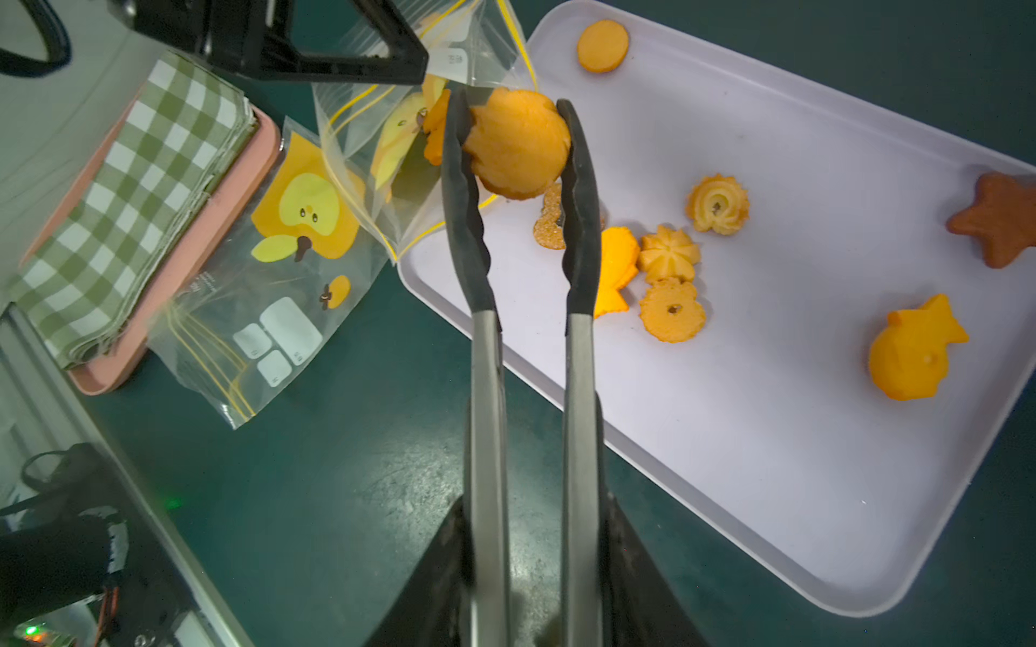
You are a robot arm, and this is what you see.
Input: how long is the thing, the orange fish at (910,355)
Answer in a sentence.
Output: Measured end to end, the orange fish at (910,355) is approximately 6.7 cm.
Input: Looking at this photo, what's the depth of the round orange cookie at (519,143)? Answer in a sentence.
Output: The round orange cookie at (519,143) has a depth from the camera of 11.5 cm.
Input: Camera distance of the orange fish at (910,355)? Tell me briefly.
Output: The orange fish at (910,355) sits 20.7 cm from the camera.
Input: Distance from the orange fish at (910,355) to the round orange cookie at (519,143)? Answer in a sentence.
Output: The distance from the round orange cookie at (519,143) to the orange fish at (910,355) is 24.9 cm.
